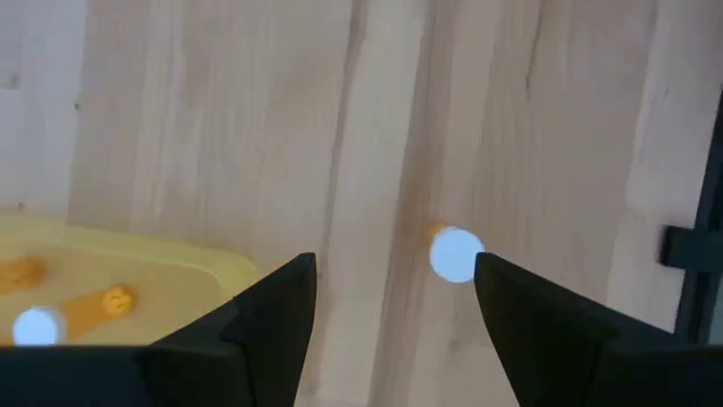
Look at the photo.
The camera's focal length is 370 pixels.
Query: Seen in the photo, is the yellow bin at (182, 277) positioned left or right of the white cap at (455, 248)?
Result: left
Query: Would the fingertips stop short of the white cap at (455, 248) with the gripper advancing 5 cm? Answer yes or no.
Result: yes
